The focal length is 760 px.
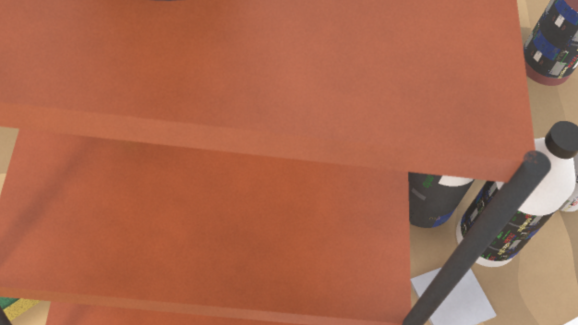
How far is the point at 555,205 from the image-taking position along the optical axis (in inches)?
26.03

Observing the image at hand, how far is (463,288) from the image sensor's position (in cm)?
75.4

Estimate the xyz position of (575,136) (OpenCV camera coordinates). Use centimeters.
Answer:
(23.9, -2.2, 62.4)

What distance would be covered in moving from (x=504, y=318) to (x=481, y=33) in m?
0.542

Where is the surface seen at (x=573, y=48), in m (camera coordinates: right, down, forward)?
(0.322, -0.129, 0.849)

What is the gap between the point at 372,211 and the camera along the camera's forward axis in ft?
1.344

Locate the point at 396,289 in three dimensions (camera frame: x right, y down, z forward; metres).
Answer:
(0.056, 0.066, 0.388)

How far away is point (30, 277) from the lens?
1.213 feet

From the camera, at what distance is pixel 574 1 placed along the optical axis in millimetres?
801

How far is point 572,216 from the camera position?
2.686 feet

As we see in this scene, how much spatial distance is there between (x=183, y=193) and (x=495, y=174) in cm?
19.8

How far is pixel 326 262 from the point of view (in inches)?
15.40

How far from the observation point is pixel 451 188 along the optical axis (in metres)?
0.711

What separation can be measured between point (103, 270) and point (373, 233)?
0.141 meters

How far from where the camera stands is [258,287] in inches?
14.96
